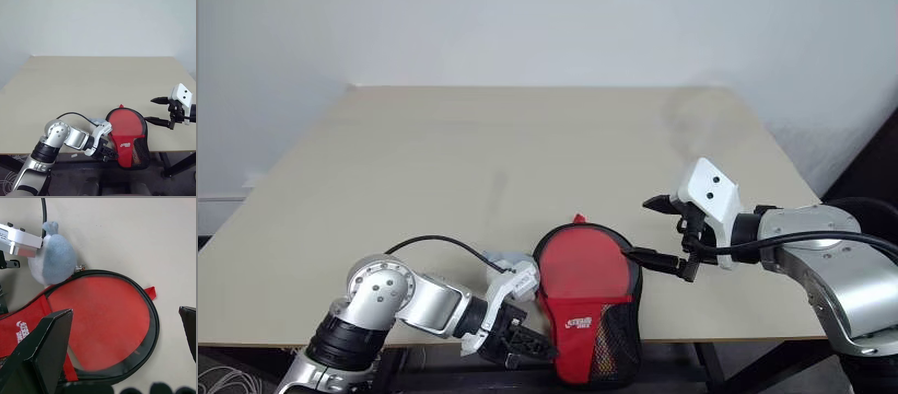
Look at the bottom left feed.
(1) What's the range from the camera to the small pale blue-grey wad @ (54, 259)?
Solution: 9 in
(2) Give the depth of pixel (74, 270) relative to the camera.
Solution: 11 in
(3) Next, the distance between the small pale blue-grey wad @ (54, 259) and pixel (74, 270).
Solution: 2 in
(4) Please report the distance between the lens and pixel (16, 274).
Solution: 11 in
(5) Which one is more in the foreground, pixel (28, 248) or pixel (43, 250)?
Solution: pixel (28, 248)
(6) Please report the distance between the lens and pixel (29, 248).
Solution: 8 in
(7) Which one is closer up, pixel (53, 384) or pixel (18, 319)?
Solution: pixel (53, 384)
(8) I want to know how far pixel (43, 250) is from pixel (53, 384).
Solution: 7 in
